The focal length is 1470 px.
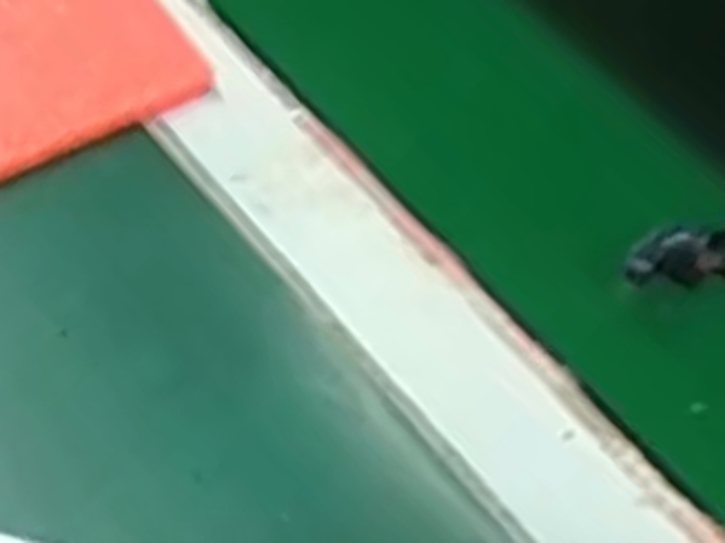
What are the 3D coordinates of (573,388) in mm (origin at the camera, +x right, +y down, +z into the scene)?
(52, 29, 374)

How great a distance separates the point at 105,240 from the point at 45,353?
0.117 ft

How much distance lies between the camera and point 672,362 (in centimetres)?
65.9

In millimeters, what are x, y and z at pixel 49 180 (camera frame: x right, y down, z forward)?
(-83, -24, 387)

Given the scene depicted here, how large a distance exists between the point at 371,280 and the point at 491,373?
0.039 metres

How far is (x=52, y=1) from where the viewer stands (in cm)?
42.3

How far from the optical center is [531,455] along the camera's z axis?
36.1 centimetres

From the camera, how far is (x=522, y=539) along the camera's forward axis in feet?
1.153

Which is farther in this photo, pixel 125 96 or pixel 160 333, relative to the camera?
pixel 125 96

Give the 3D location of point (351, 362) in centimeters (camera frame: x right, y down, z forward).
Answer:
(-0.3, 2.2, 36.7)

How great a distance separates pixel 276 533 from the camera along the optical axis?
341mm

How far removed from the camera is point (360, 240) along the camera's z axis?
389 millimetres

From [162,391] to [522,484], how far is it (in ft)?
0.291

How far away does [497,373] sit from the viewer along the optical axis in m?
0.372

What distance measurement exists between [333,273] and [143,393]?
0.060 metres

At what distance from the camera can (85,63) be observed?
40.9 centimetres

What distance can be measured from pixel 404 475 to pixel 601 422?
5.3 centimetres

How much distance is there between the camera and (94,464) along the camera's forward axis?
0.348m

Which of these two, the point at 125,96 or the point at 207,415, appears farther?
the point at 125,96

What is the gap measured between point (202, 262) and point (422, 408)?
2.67 inches

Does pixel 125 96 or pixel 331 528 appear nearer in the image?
pixel 331 528
